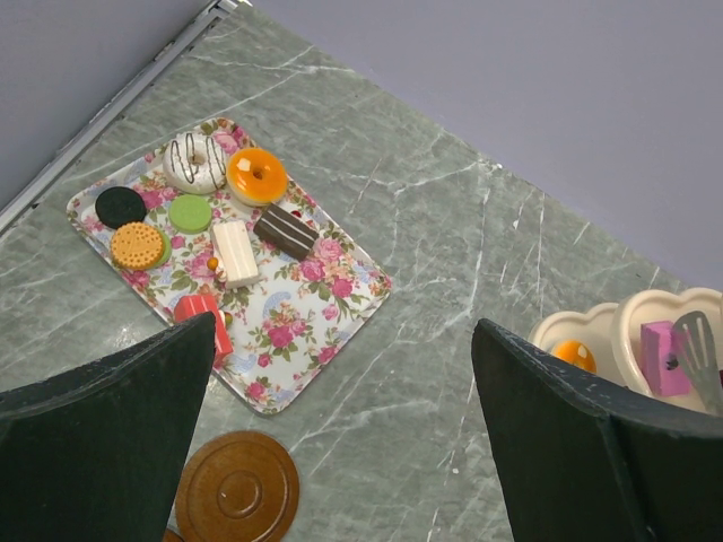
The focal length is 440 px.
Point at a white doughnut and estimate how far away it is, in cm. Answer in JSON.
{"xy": [194, 160], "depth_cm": 49.3}
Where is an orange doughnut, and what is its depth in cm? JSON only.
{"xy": [257, 177], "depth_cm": 50.5}
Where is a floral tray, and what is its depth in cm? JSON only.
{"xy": [295, 318], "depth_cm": 48.0}
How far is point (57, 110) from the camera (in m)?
0.46
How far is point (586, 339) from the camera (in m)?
0.60
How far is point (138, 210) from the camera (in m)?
0.45
